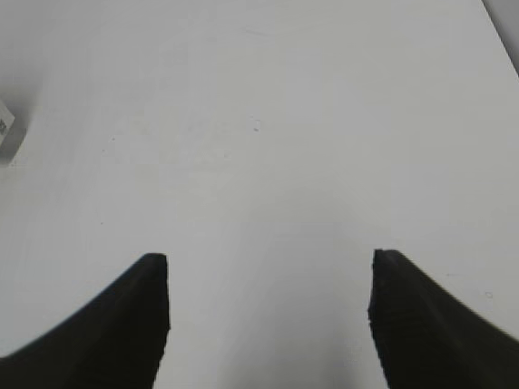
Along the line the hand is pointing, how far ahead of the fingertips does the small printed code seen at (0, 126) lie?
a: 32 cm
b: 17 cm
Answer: a
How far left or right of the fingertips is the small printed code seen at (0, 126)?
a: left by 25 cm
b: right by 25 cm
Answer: a
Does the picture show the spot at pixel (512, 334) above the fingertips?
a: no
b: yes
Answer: a
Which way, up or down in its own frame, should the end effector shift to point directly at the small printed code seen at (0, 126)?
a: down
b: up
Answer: a
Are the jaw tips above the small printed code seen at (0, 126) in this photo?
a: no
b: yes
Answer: a
